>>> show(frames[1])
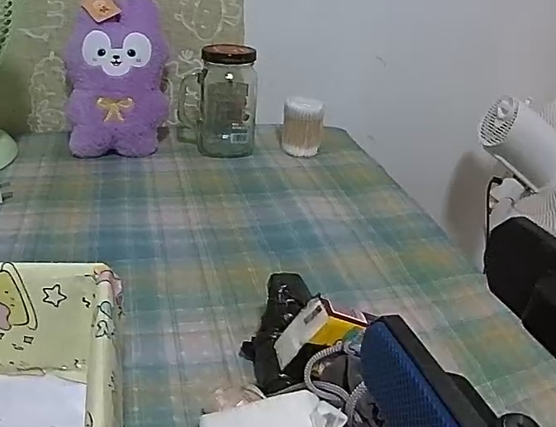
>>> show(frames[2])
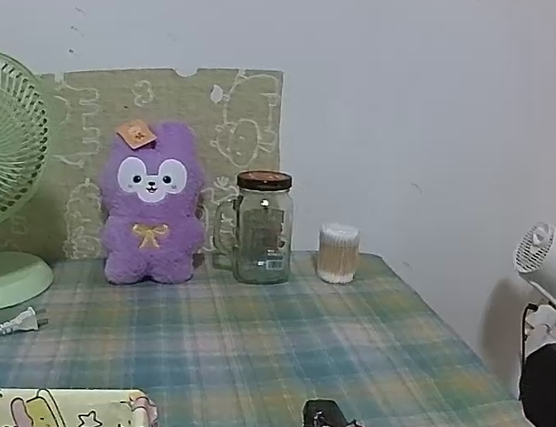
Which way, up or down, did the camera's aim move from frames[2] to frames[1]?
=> Down
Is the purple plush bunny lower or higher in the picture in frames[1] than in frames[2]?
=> Higher
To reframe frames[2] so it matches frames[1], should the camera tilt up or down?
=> Down
